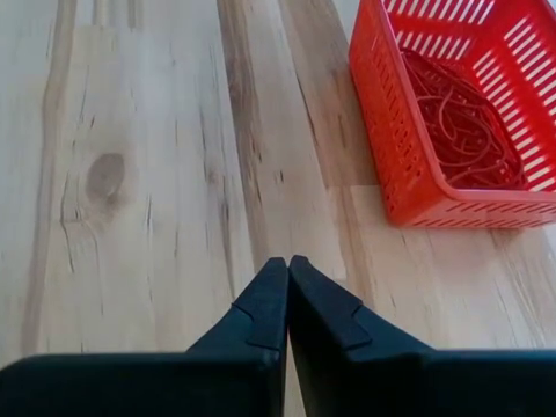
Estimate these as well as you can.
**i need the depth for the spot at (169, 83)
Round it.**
approx. 21 centimeters

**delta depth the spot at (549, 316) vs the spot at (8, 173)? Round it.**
approx. 3 centimeters

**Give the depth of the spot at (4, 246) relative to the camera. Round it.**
approx. 15 centimeters

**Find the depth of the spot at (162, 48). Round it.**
approx. 22 centimeters

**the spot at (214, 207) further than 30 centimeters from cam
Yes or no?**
no

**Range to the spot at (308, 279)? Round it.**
approx. 9 centimeters

